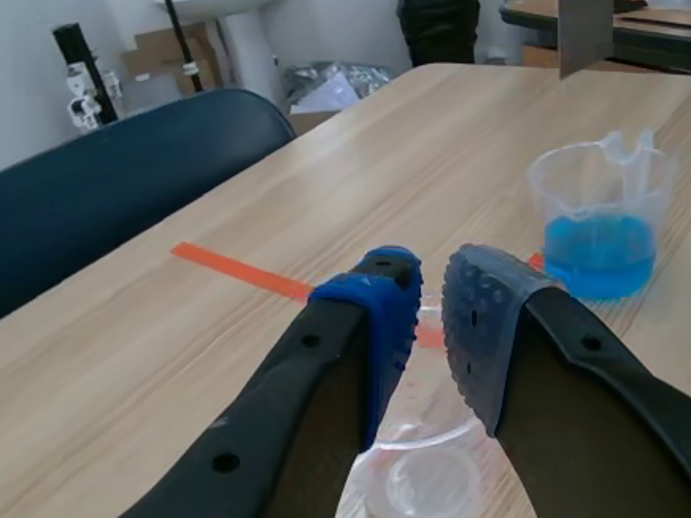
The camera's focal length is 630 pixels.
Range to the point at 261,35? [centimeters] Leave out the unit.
253.1

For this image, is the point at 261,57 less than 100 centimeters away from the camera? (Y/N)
N.

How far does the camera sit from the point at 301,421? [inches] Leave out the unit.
3.6

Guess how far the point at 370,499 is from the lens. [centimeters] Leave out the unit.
33.1

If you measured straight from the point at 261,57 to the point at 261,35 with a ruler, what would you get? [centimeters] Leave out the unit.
8.4

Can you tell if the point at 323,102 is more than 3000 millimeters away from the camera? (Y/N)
N.

